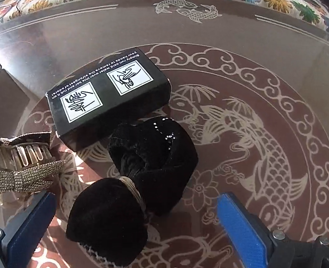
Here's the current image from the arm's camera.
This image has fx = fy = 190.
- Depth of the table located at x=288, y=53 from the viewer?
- 9.1 inches
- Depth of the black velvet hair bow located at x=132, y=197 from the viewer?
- 4.2 inches
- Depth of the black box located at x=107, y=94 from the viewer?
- 5.9 inches
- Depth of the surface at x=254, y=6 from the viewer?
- 11.8 inches
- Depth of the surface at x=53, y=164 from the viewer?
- 5.3 inches
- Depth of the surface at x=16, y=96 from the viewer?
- 7.8 inches
